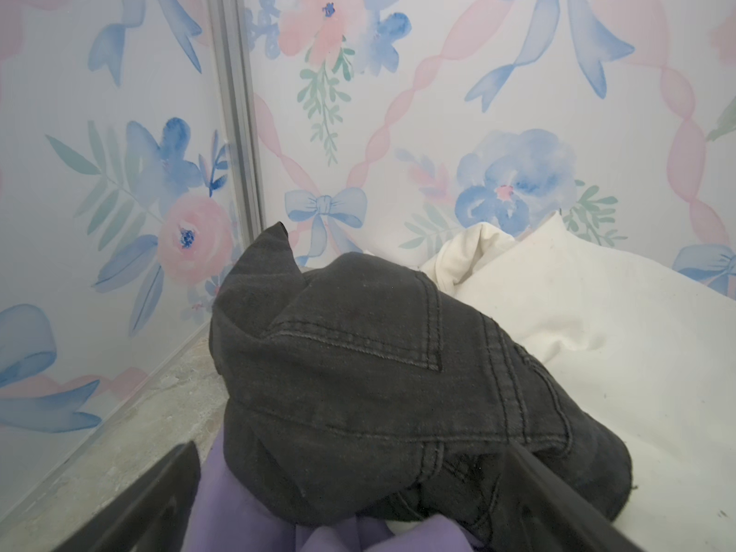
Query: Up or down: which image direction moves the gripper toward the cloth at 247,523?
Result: Down
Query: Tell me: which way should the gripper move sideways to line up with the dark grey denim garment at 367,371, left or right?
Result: Right
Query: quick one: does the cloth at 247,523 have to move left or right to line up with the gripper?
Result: Right
